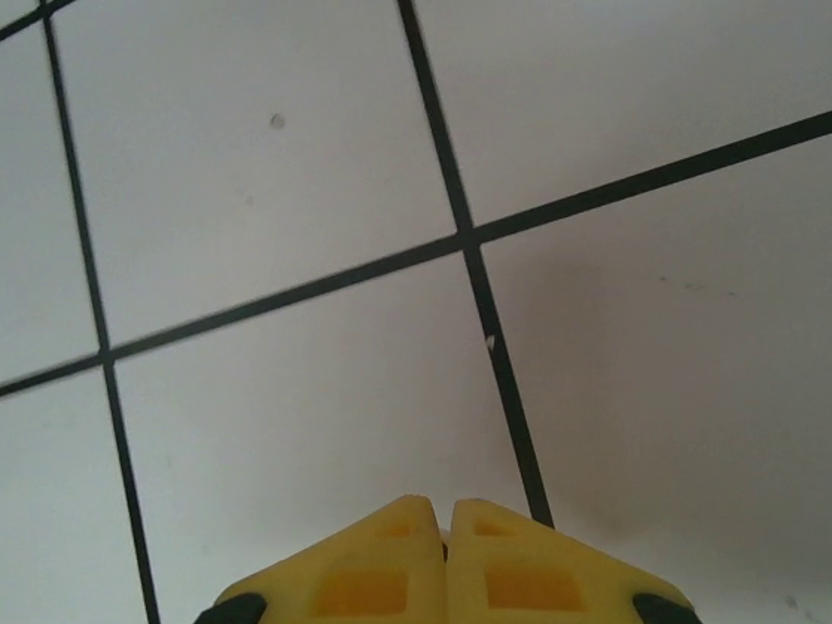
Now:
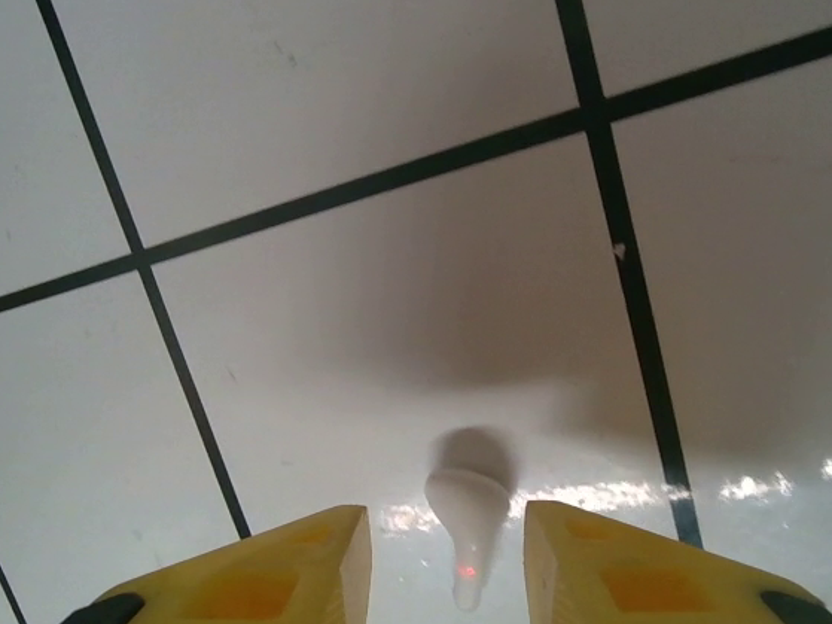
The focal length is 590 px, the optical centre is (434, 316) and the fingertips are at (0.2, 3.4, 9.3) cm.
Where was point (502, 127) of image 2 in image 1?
[400, 248]
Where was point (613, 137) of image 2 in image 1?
[482, 255]
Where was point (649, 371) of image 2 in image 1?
[519, 442]
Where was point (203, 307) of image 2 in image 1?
[152, 398]
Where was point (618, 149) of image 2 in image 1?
[486, 264]
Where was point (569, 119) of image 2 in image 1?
[450, 242]
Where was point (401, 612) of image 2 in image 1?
out of view
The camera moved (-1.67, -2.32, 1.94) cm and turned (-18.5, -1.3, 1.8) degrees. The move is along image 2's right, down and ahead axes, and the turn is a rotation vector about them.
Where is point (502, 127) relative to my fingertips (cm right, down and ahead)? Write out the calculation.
In image 1: (400, 248)
Lens distortion: small
Without the rotation = (400, 248) rotated by (18.5, 1.3, -1.8) degrees = (405, 41)
Parallax in x = 405 - 502 = -97 px
Pixels from centre = 405 - 434 = -29 px
Depth = (focal length * move right - pixels from centre * move ahead) / parallax = (590 * (-1.67) - (-29) * 1.94) / (-97) = (-985.3 - (-56.26)) / (-97) = -929.04 / (-97) = 9.6 cm
Right of the camera = (x - centre x) * depth / focal length = (502 - 434) * 9.6 / 590 = 1.1 cm
Down from the camera = (y - centre y) * depth / focal length = (127 - 316) * 9.6 / 590 = -3.1 cm
From the fingertips = (right, down, depth) - fingertips = (1.1, -3.1, 9.6) - (0.2, 3.4, 9.3) = (0.9, -6.5, 0.3) cm
Between the fingers? no
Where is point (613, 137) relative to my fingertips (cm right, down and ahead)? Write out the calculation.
In image 1: (482, 255)
Lens distortion: small
Without the rotation = (482, 255) rotated by (18.5, 1.3, -1.8) degrees = (495, 46)
Parallax in x = 495 - 613 = -118 px
Pixels from centre = 495 - 434 = 61 px
Depth = (focal length * move right - pixels from centre * move ahead) / parallax = (590 * (-1.67) - 61 * 1.94) / (-118) = (-985.3 - 118.34) / (-118) = -1103.64 / (-118) = 9.4 cm
Right of the camera = (x - centre x) * depth / focal length = (613 - 434) * 9.4 / 590 = 2.9 cm
Down from the camera = (y - centre y) * depth / focal length = (137 - 316) * 9.4 / 590 = -2.9 cm
From the fingertips = (right, down, depth) - fingertips = (2.9, -2.9, 9.4) - (0.2, 3.4, 9.3) = (2.7, -6.3, 0.1) cm
Between the fingers? no
